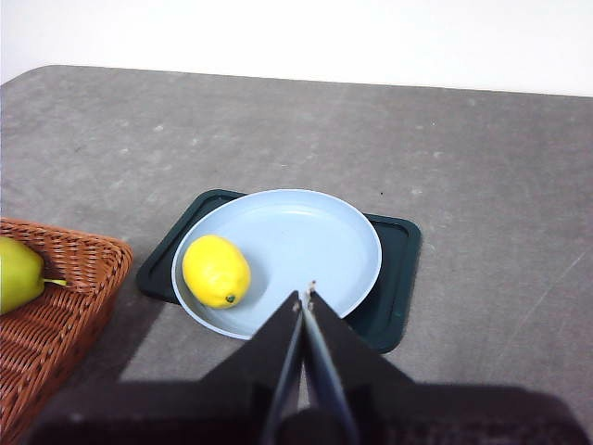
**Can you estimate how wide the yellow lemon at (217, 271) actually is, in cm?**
7 centimetres.

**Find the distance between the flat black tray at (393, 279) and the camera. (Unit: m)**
0.40 metres.

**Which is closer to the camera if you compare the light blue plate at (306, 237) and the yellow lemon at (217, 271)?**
The yellow lemon.

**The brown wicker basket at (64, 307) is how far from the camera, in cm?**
40 centimetres.

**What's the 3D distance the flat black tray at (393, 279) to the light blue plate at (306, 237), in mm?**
100 millimetres.

